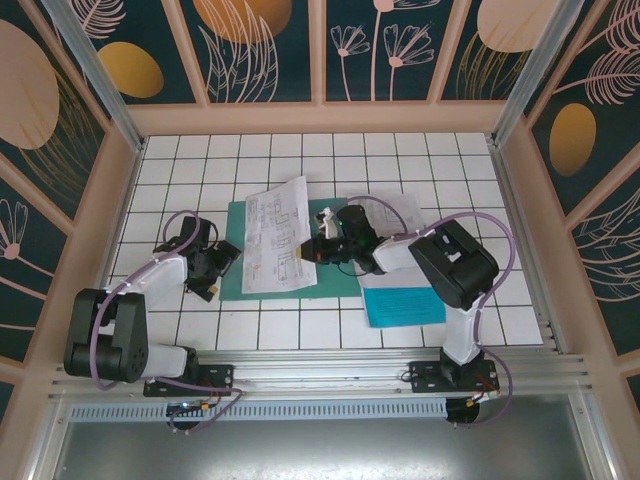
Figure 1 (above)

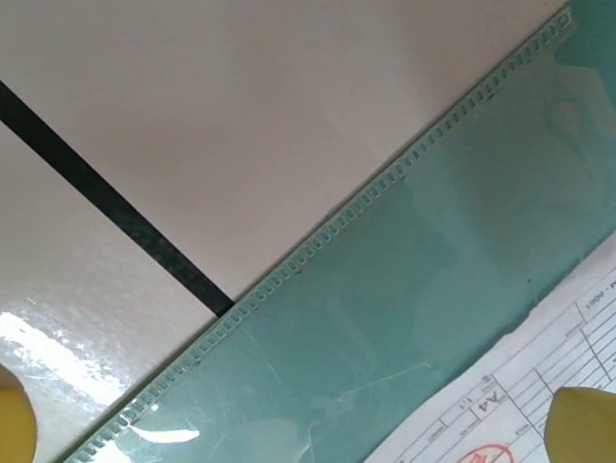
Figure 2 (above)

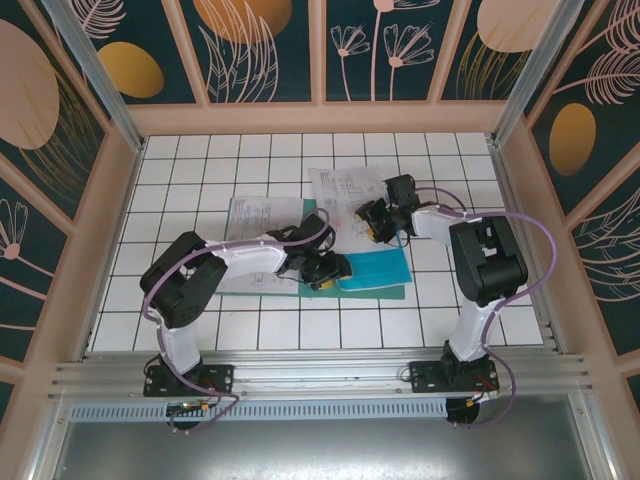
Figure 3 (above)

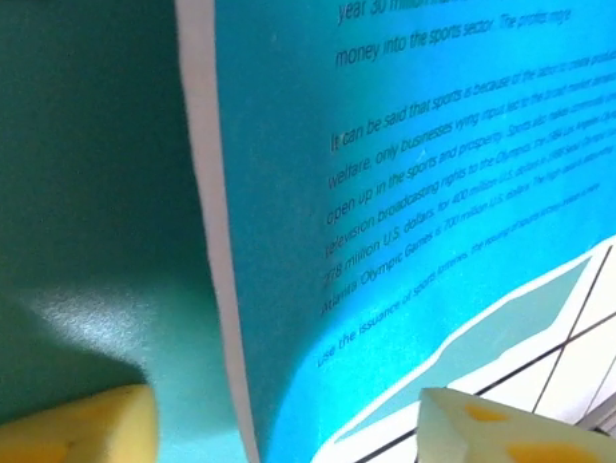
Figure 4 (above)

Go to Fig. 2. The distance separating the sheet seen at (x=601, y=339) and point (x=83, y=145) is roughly 137 millimetres.
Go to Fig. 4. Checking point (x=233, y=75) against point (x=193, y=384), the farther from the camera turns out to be point (x=193, y=384).
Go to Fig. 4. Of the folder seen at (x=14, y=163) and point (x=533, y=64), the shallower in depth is the folder seen at (x=14, y=163).
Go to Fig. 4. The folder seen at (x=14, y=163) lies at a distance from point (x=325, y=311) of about 65 millimetres.
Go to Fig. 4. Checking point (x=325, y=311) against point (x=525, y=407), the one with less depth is point (x=325, y=311).
